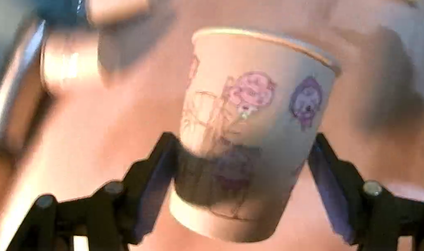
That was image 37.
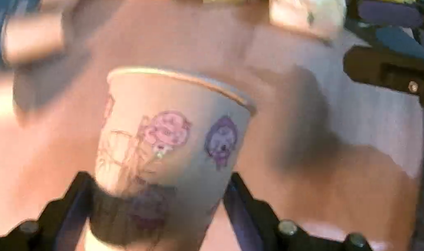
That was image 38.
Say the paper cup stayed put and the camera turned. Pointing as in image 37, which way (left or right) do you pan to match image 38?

right

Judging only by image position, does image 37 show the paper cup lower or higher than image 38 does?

higher

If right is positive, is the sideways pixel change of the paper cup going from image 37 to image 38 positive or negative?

negative

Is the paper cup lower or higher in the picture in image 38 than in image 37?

lower

